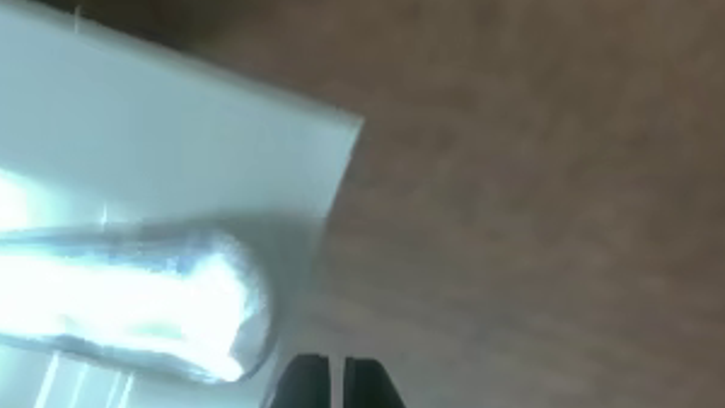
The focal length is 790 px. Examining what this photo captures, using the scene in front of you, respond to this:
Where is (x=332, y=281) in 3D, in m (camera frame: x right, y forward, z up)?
(-0.006, 0.156, -0.015)

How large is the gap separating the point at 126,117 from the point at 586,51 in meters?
0.10

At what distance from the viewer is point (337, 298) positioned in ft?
0.51

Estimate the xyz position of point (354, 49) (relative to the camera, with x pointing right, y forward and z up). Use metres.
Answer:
(-0.002, 0.148, 0.030)

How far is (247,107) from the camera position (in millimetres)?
95

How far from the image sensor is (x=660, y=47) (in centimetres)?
16.1

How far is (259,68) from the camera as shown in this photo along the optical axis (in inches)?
5.72

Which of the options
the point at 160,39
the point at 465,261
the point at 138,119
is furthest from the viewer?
the point at 465,261

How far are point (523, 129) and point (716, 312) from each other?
6.0 centimetres

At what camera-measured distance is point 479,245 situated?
0.527 ft

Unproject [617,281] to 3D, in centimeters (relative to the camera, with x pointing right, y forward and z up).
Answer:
(5.3, 16.8, -1.6)

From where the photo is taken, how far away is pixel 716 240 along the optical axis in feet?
0.56

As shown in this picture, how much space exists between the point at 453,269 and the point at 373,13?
0.05 m

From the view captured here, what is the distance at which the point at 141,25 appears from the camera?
5.49 inches

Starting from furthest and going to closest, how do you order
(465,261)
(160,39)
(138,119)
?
(465,261)
(160,39)
(138,119)

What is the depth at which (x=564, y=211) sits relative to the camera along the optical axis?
16.3 centimetres

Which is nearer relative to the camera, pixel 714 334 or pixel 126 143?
pixel 126 143

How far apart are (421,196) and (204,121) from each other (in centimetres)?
7.0

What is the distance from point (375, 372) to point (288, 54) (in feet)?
0.24

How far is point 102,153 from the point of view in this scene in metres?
0.09

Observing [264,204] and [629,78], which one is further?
[629,78]

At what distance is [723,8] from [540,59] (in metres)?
0.04

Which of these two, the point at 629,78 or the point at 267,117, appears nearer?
the point at 267,117
